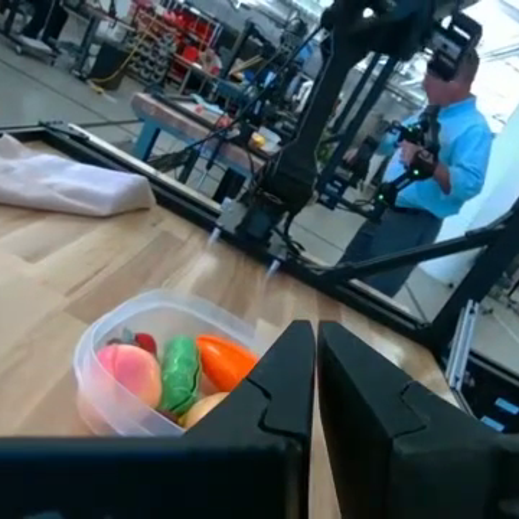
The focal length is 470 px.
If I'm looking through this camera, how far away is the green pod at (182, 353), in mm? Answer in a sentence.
From the lens, the green pod at (182, 353) is about 347 mm away.

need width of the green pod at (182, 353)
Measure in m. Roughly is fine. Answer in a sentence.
To fit around the green pod at (182, 353), the fingers should spread 0.03 m.

